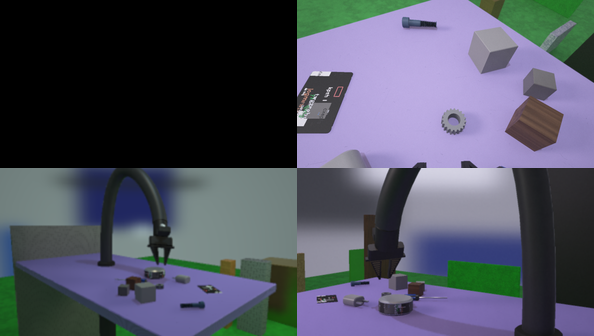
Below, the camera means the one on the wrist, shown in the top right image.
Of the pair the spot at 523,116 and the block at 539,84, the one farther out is the block at 539,84.
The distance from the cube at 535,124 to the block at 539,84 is 2.6 inches.
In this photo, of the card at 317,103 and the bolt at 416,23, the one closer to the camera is the card.
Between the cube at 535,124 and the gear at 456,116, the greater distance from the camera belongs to the gear.
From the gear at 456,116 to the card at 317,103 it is 6.6 inches.
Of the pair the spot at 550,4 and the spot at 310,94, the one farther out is the spot at 550,4.
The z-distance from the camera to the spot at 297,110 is 7.0 inches.
